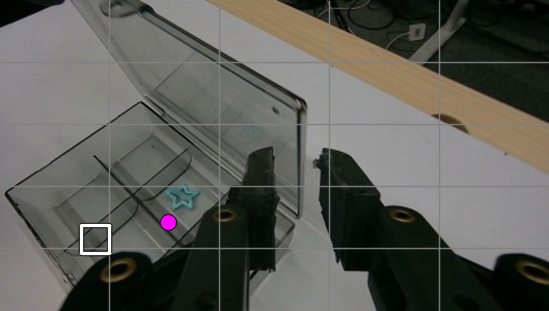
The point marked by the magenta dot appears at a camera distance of 241 mm.
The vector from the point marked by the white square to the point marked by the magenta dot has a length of 57 mm.
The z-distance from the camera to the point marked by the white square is 224 mm.
